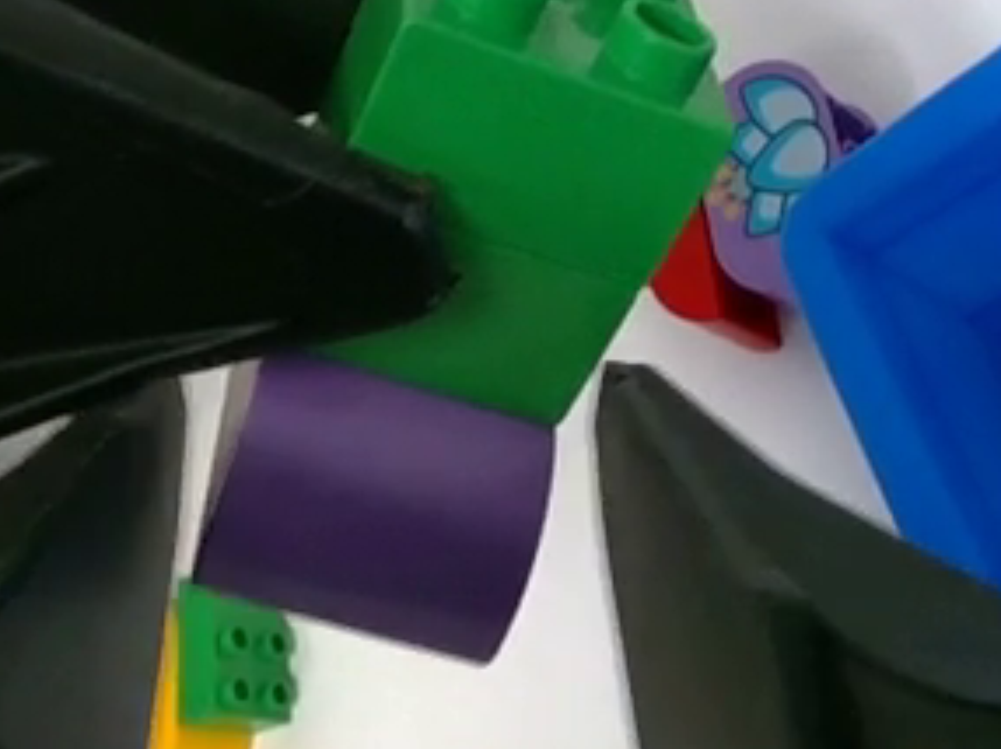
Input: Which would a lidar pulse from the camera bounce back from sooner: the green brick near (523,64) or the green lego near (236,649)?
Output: The green brick
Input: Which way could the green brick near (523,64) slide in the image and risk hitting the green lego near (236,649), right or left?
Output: Left
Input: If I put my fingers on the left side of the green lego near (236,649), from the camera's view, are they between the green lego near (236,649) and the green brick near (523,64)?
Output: No
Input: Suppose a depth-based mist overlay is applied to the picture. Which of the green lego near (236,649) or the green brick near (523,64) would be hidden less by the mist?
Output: The green brick
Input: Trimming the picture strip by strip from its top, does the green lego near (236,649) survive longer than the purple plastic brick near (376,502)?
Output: Yes
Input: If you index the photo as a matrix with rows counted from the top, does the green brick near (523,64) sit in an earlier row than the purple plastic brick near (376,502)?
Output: Yes
